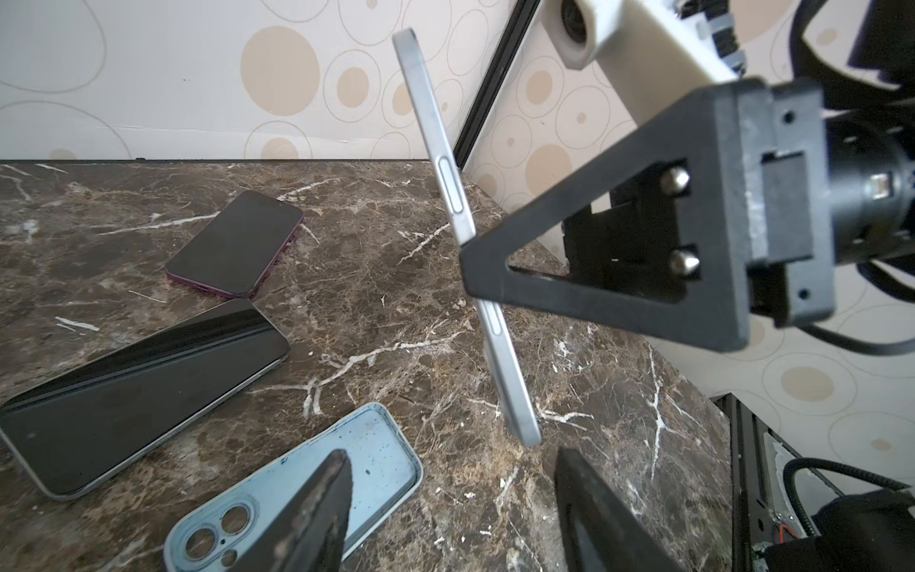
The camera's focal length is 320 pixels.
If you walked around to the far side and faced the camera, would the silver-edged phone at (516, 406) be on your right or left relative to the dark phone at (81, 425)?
Left.
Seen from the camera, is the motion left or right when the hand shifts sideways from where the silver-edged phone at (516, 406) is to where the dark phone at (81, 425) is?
Left.
